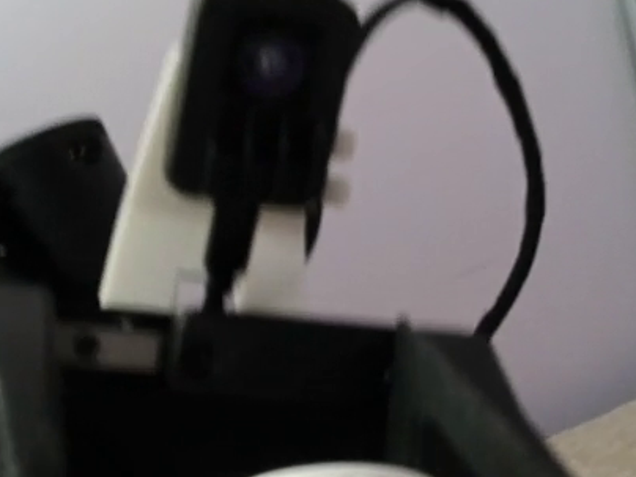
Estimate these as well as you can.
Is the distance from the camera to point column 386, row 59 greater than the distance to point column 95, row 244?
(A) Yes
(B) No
(A) Yes
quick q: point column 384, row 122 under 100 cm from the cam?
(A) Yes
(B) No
(A) Yes
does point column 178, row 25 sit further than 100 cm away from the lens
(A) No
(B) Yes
(A) No
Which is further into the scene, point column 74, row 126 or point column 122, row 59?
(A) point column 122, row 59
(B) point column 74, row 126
(A) point column 122, row 59
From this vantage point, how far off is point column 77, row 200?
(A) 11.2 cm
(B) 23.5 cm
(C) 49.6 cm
(B) 23.5 cm
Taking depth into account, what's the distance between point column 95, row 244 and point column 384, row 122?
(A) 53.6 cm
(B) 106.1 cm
(A) 53.6 cm
